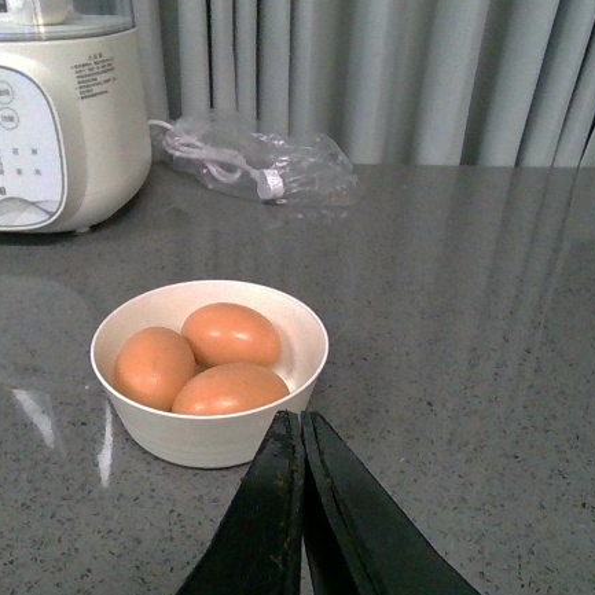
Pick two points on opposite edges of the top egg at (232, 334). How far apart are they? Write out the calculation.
True size ≈ 5.3 cm
Endpoints: (182, 334), (278, 334)
Size in pixels = 278 - 182 = 96 px
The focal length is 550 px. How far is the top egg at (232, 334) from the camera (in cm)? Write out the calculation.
Depth = focal length × true size / size in pixels = 550 × 5.3 / 96 = 30.4 cm
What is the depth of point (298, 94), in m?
0.665
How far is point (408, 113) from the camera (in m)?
0.693
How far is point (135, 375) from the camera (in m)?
0.267
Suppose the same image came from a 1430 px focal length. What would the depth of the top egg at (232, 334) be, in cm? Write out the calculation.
Depth = focal length × true size / size in pixels = 1430 × 5.3 / 96 = 78.9 cm
